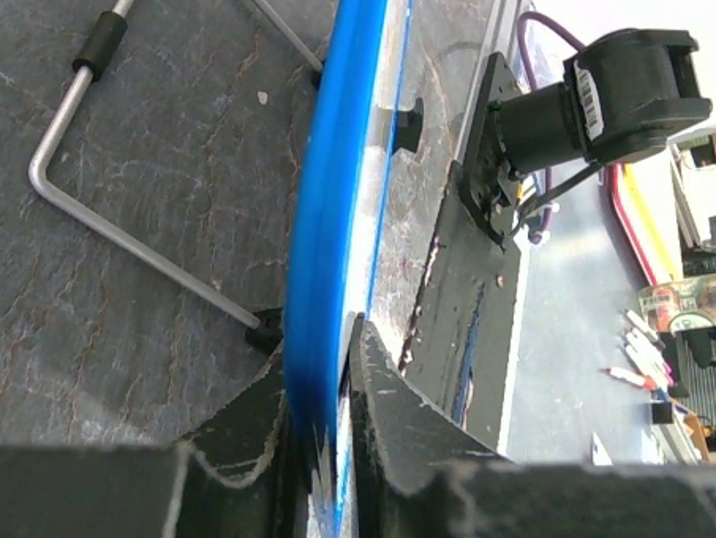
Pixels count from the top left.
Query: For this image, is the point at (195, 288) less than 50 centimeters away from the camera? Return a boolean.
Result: True
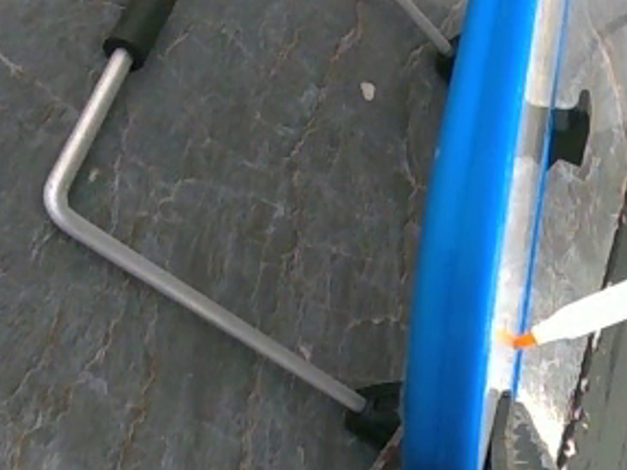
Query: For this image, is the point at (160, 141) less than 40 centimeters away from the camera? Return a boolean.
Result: True
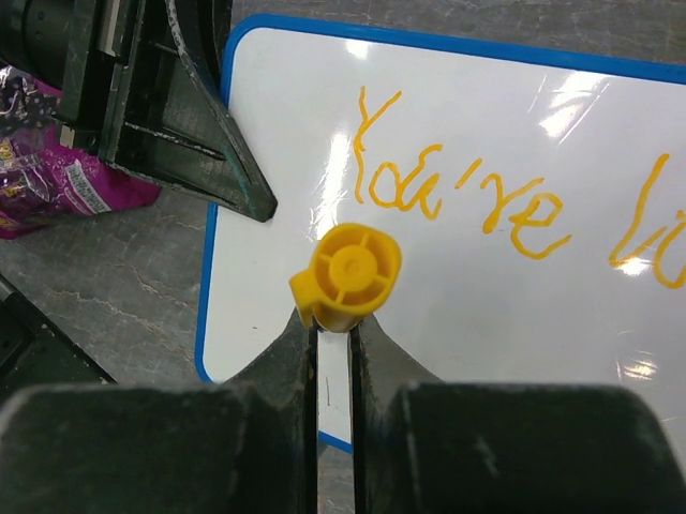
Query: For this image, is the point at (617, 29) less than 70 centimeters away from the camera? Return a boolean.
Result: True
